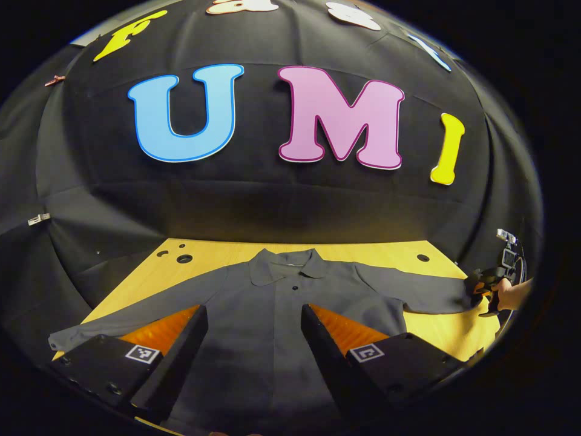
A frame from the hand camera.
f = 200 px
[request] Distance from camera to the point at 252,175: does it exceed 200 millimetres?
[reply] yes
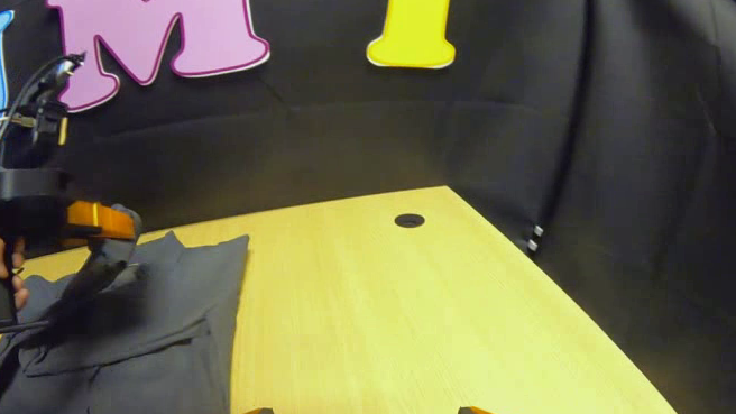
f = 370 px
[request] Distance from camera to the pale wooden counter at 385,355: does it exceed 800 millimetres?
[reply] no
